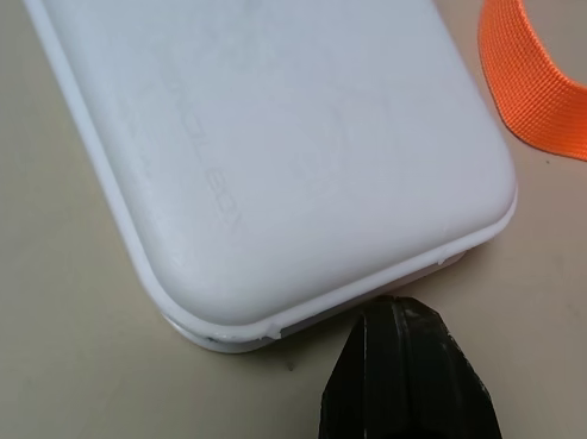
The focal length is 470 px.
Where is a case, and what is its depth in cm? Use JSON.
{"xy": [276, 156], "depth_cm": 9.8}
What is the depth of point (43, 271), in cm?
10.0
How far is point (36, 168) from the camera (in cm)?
10.5
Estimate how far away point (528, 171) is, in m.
0.145
